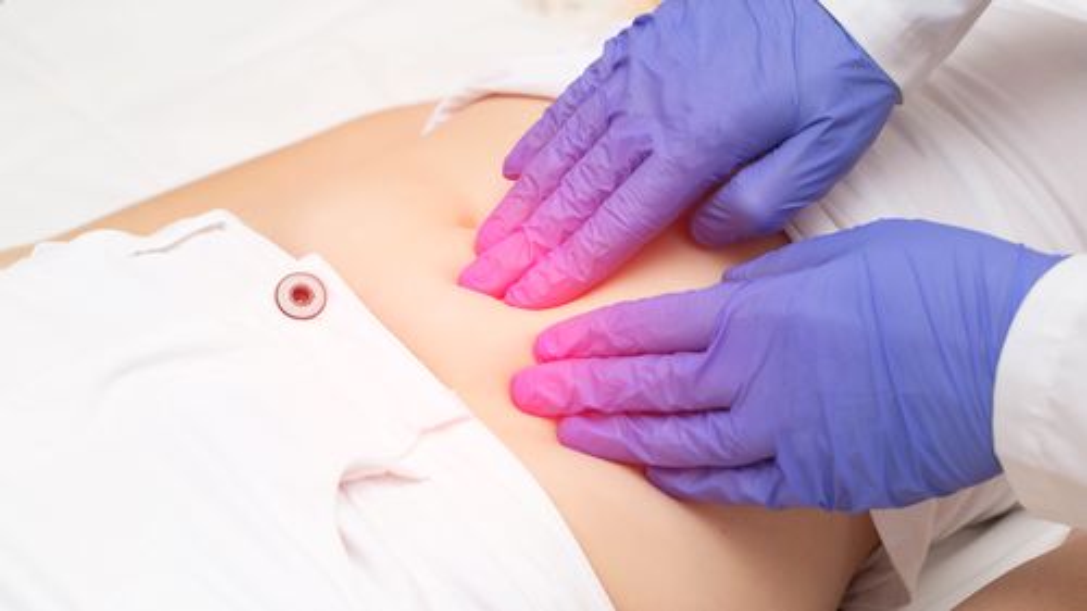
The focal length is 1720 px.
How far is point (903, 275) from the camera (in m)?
0.626
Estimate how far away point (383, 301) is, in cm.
66.5
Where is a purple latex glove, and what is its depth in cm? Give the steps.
Position in the image: (801, 370)
Opposite edges: (518, 405), (1005, 335)
Span in the image = √((1005 - 518)² + (405 - 335)²) = 492 px
True span ≈ 18.0 cm
Depth = focal length · true span / span in the image = 1720 · 18.0 / 492 = 62.9 cm
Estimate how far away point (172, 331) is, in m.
0.606
